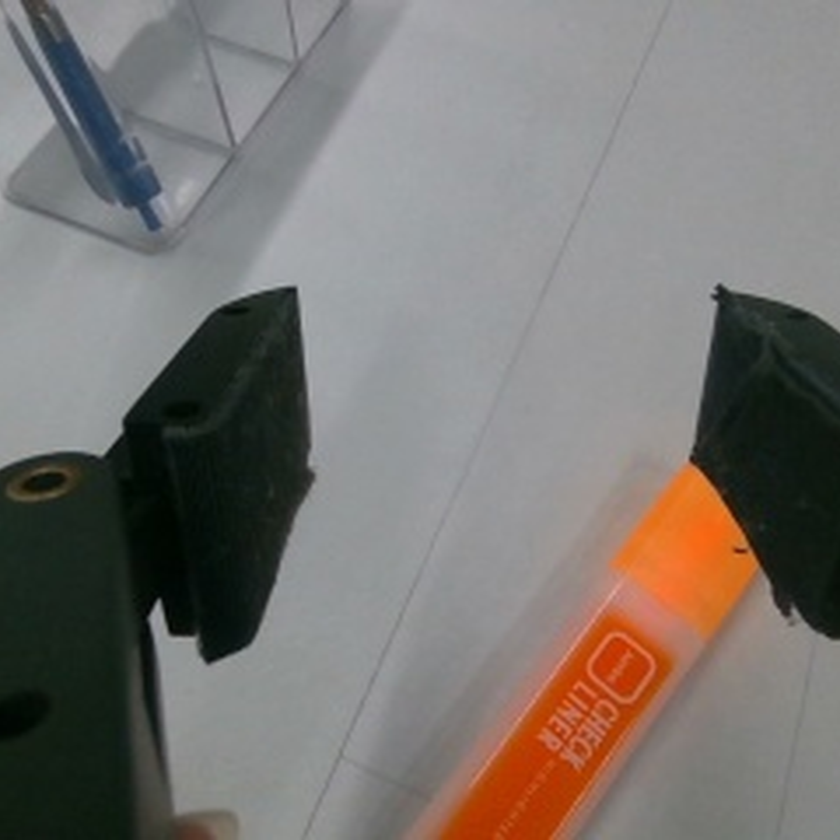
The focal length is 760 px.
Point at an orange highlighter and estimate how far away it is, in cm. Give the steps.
Position in the image: (523, 796)
Opposite edges: (562, 657), (649, 722)
Size in the image = √((649 - 562)² + (722 - 657)²) = 109 px
Physical size ≈ 2.2 cm
Depth = focal length × physical size / size in the image = 760 × 2.2 / 109 = 15.3 cm
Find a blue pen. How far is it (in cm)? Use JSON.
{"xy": [117, 148], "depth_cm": 19.3}
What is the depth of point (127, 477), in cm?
8.2
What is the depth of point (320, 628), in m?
0.176
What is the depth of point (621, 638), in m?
0.159
